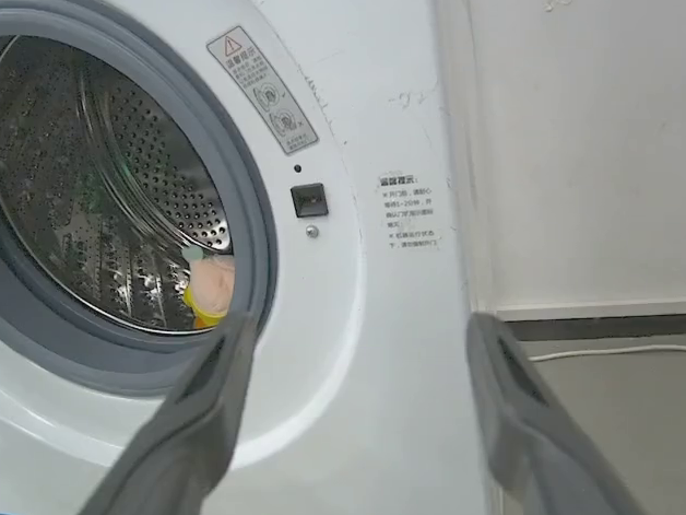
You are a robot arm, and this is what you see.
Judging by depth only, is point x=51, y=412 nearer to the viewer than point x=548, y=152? Yes
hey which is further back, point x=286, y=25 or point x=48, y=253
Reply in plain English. I think point x=48, y=253.
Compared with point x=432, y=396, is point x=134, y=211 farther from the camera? Yes
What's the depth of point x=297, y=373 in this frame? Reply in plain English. I'd estimate 42.6 cm.
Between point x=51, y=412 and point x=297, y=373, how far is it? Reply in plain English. ~29.2 cm
